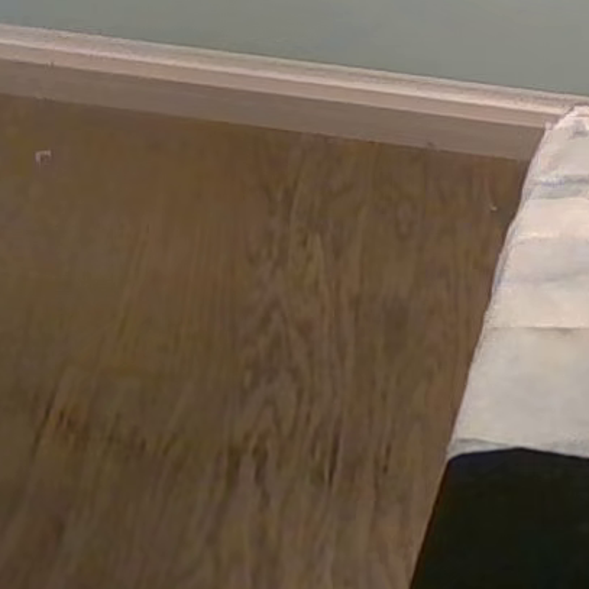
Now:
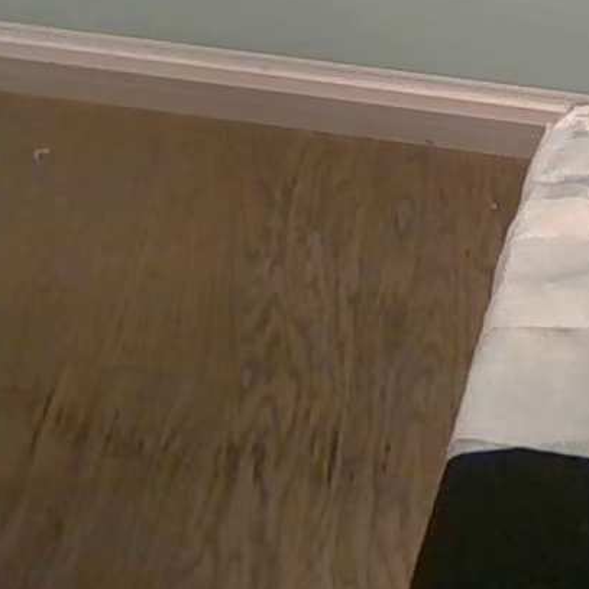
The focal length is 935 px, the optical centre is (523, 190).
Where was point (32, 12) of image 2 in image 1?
[34, 14]
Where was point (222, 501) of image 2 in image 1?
[223, 503]
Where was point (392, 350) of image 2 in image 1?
[393, 352]
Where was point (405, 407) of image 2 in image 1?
[406, 409]
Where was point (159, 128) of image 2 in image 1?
[161, 130]
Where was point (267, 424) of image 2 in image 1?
[267, 426]
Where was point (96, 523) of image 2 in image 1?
[97, 524]
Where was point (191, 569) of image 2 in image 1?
[192, 571]
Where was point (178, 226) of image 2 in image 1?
[180, 228]
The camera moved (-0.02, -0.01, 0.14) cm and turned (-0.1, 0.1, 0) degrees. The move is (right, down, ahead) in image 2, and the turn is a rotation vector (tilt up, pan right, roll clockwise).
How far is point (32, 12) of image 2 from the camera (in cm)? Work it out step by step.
Match in image 1: (34, 14)
Lens distortion: small
Without the rotation = (34, 14) rotated by (0.1, -0.1, 0) degrees = (32, 12)
Parallax in x = 32 - 32 = 0 px, too small to triangulate
Estimated depth ≈ 71.8 cm
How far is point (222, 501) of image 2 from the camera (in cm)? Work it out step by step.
Match in image 1: (223, 503)
Lens distortion: small
Without the rotation = (223, 503) rotated by (0.1, -0.1, 0) degrees = (221, 501)
Parallax in x = 221 - 222 = -1 px, too small to triangulate
Estimated depth ≈ 65.7 cm
